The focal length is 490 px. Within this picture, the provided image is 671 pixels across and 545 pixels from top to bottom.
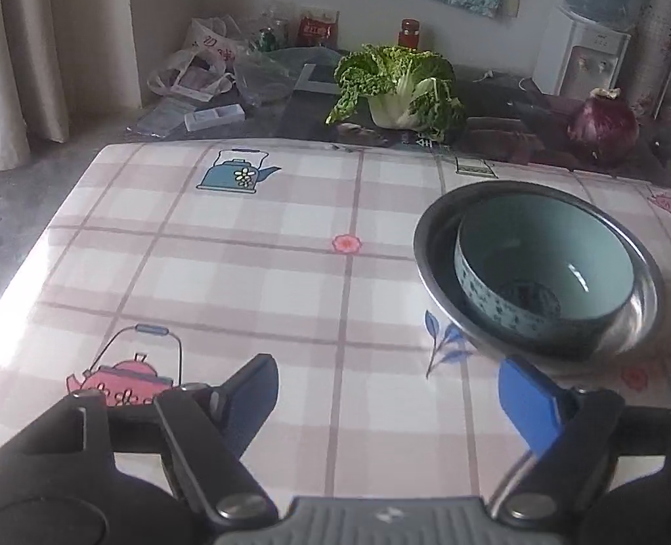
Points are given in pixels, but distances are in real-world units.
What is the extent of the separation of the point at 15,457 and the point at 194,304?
24.8 centimetres

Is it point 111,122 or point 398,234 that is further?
point 111,122

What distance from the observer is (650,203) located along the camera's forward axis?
0.42 m

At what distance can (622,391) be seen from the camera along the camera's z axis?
26.8 centimetres

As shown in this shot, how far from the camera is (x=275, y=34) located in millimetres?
1689

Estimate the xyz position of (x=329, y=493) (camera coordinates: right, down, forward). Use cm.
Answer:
(-0.5, 11.0, 22.7)

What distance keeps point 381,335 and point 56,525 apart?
25.6 cm

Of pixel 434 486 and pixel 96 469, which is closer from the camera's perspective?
pixel 96 469

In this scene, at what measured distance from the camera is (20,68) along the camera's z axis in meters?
1.13

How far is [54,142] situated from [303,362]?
57.24 inches

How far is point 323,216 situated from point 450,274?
0.13 metres

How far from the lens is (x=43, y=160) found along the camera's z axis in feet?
4.18

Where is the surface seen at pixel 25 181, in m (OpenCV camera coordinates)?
(-0.908, -0.248, 1.202)

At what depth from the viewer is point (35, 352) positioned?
273 mm

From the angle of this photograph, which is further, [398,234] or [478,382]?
[398,234]

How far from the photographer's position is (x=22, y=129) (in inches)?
47.77

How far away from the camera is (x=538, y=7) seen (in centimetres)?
165.2

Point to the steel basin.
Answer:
[639, 261]
